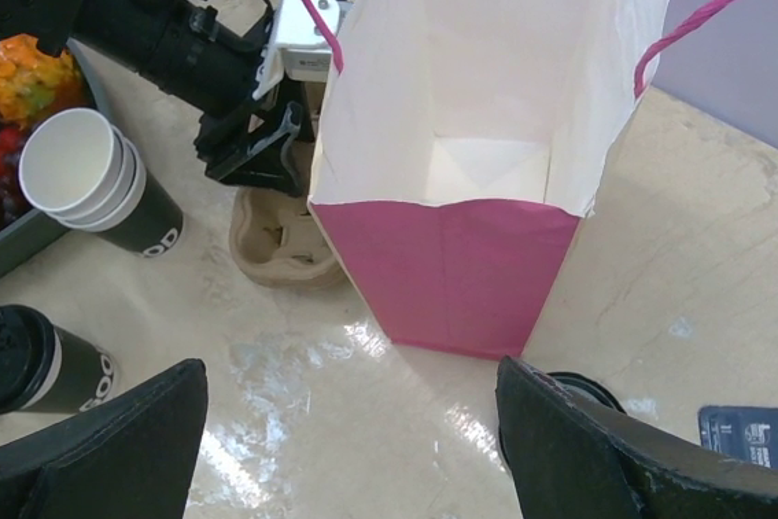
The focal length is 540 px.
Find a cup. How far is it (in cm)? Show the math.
Pixel: (13, 361)
Opposite edges: (30, 310), (34, 411)
Size in the image = sqrt((34 - 30)^2 + (411 - 310)^2) = 101 px
Real size ≈ 8.0 cm
Depth = focal length * real size / size in the image = 540 * 8.0 / 101 = 42.8 cm
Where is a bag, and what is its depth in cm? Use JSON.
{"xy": [479, 103], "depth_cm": 45.9}
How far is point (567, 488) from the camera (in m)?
0.10
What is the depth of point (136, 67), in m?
0.33
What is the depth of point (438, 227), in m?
0.23
